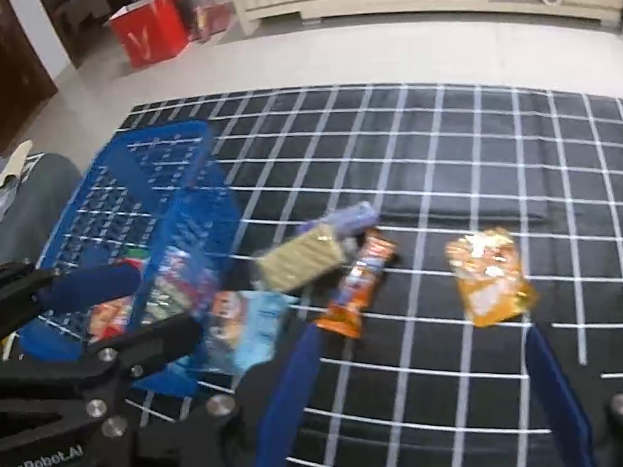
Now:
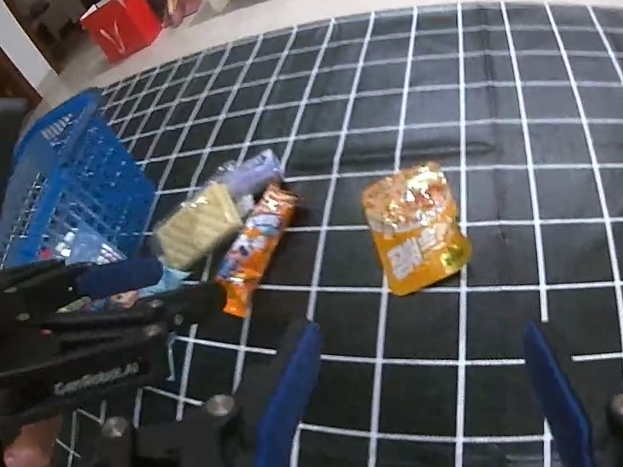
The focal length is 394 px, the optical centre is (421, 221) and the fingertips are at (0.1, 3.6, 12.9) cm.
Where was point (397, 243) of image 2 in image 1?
[478, 288]
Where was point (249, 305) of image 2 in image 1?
[360, 329]
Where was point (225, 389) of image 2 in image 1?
[327, 397]
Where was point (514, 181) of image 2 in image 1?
[562, 247]
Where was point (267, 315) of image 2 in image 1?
[369, 338]
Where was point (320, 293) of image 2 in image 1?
[416, 323]
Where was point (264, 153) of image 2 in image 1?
[363, 203]
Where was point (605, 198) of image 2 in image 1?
out of view
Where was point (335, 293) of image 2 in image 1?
[429, 323]
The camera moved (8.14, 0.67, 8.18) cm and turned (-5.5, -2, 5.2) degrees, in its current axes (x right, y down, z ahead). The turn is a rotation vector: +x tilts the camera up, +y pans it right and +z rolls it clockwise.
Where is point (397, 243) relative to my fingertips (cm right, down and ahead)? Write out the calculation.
Match in image 1: (478, 288)
Lens distortion: small
Without the rotation = (478, 288) rotated by (5.5, 2, -5.2) degrees = (496, 244)
Shift in x = 496 − 397 = 99 px
Pixels from centre = 496 − 421 = 75 px
Depth = (focal length × move right − pixels from centre × move ahead) / shift = (394 × 8.14 − 75 × 8.18) / 99 = (3207.16 − 613.5) / 99 = 2593.66 / 99 = 26.2 cm
Right of the camera = (x − centre x) × depth / focal length = (397 − 421) × 26.2 / 394 = -1.6 cm
Down from the camera = (y − centre y) × depth / focal length = (243 − 221) × 26.2 / 394 = 1.5 cm
Offset = (right, down, depth) − fingertips = (-1.6, 1.5, 26.2) − (0.1, 3.6, 12.9) = (-1.7, -2.1, 13.3) cm
Between the fingers? no
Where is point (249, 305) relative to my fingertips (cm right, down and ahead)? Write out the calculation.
Match in image 1: (360, 329)
Lens distortion: too large to triangulate
Estimated depth ≈ 25.1 cm
Right of the camera ≈ -11.9 cm
Down from the camera ≈ 5.8 cm
Offset = (right, down, depth) − fingertips = (-11.9, 5.8, 25.1) − (0.1, 3.6, 12.9) = (-12.0, 2.2, 12.2) cm
Between the fingers? no
